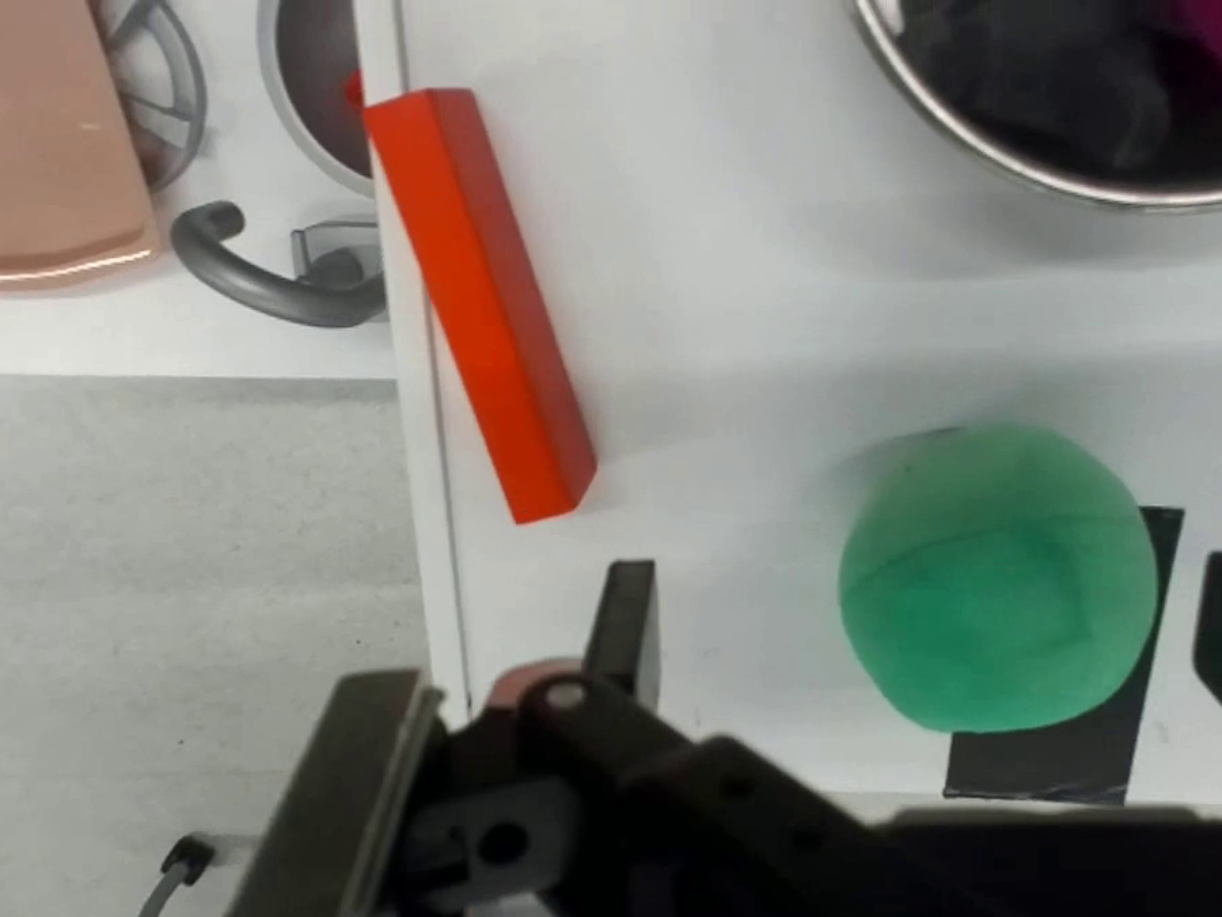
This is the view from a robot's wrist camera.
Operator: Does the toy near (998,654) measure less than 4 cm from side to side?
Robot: No.
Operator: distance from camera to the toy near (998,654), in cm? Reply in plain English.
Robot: The distance from the camera to the toy near (998,654) is 19.3 cm.
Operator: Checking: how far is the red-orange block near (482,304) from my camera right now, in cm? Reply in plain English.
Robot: In this image, the depth of the red-orange block near (482,304) is roughly 20.2 cm.
